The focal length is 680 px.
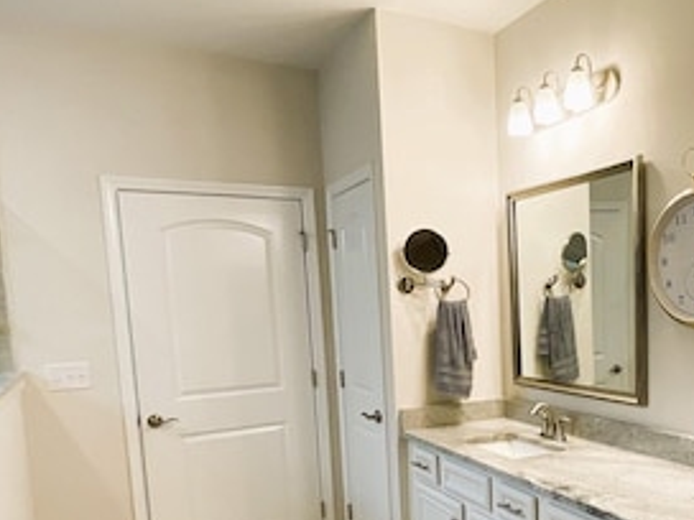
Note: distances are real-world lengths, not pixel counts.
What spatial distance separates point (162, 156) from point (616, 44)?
2184mm

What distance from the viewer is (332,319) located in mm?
3739

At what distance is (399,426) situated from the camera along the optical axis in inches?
115

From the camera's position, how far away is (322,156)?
382 centimetres

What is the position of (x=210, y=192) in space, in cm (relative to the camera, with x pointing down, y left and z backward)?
(-29, 59, -369)

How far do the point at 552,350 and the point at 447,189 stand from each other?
0.84 meters

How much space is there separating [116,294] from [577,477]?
240 centimetres

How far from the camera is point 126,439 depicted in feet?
11.5

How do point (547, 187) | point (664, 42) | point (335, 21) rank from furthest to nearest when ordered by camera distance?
point (335, 21) → point (547, 187) → point (664, 42)

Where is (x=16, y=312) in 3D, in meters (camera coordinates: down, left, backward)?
(0.27, 1.36, -3.44)

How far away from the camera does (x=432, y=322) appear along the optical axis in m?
2.98

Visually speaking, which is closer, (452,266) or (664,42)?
(664,42)

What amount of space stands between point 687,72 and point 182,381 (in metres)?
2.67

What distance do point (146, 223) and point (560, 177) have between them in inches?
77.5

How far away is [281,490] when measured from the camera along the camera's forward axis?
367 centimetres

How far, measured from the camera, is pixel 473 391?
9.71 feet

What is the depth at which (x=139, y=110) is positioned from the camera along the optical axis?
3.65 metres

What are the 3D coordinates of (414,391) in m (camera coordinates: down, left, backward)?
(0.57, -0.31, -2.93)

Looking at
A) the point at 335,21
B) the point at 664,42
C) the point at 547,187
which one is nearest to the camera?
the point at 664,42

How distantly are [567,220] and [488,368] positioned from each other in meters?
0.80

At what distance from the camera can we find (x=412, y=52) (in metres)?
3.07

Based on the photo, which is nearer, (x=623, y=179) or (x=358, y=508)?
(x=623, y=179)

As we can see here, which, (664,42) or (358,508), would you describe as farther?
(358,508)
